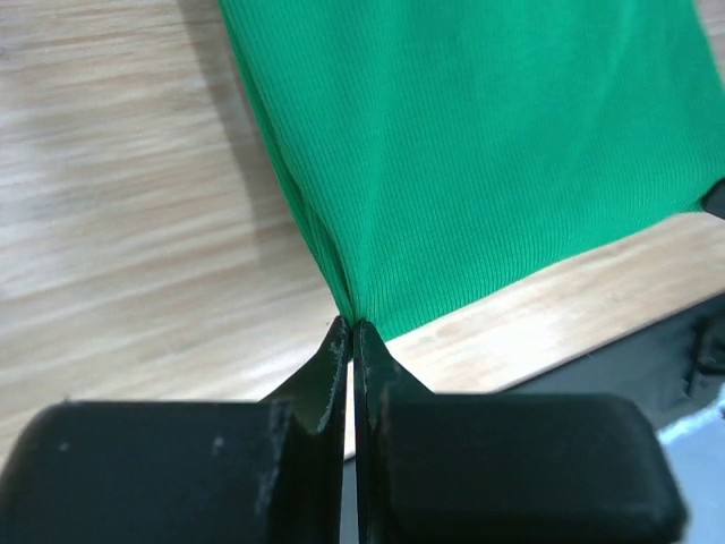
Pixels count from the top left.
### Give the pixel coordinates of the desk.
x=114, y=251

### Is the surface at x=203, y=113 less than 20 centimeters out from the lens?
yes

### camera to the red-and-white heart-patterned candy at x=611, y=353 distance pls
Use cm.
I'd need a view that shows the red-and-white heart-patterned candy, and this one doesn't.

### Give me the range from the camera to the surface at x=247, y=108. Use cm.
It's about 14.5 centimeters away.

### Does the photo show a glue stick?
no

